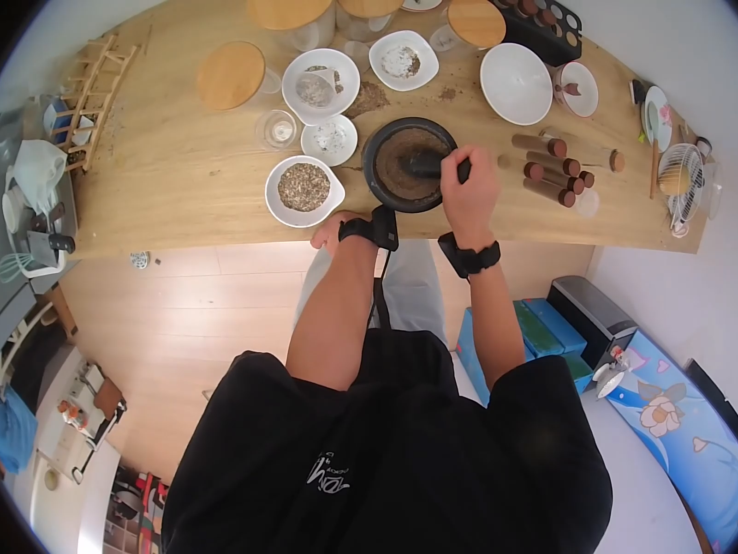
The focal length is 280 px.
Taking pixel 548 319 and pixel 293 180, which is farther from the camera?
pixel 548 319

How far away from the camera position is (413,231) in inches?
20.59

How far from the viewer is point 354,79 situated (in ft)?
1.126

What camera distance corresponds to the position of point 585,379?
1131 millimetres

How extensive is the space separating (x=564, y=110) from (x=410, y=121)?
0.389 meters

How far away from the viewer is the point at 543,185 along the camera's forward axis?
44.8 centimetres

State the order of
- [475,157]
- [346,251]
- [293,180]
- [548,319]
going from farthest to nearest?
[548,319], [293,180], [346,251], [475,157]

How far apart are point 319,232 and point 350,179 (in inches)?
4.09

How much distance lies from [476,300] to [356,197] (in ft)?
0.846

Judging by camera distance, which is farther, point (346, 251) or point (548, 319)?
point (548, 319)

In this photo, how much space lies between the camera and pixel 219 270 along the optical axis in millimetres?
1350

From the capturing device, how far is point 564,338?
1309 millimetres

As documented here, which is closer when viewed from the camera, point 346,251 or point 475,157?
point 475,157

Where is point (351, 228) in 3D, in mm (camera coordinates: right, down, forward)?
(-26, -72, 418)

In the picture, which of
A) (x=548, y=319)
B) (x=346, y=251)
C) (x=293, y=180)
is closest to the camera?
(x=346, y=251)

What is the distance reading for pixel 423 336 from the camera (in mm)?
532

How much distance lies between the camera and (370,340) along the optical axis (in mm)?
480

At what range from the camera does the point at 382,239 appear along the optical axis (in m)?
0.395

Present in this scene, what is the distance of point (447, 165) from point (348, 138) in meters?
0.178

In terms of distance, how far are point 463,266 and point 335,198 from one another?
216 mm

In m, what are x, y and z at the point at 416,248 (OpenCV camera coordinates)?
(0.138, -0.082, 0.814)

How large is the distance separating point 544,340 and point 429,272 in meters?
1.086

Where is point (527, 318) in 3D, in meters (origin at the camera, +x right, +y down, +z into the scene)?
(0.983, 0.261, 1.557)
